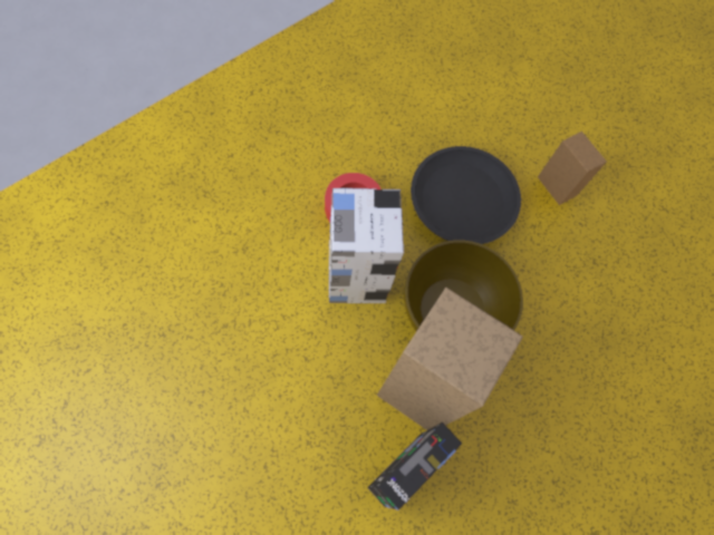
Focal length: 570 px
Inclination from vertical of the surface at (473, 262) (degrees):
25
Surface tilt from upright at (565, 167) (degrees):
0
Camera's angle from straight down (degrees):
22
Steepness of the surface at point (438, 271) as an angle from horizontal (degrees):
50
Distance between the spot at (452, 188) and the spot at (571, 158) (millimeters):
106
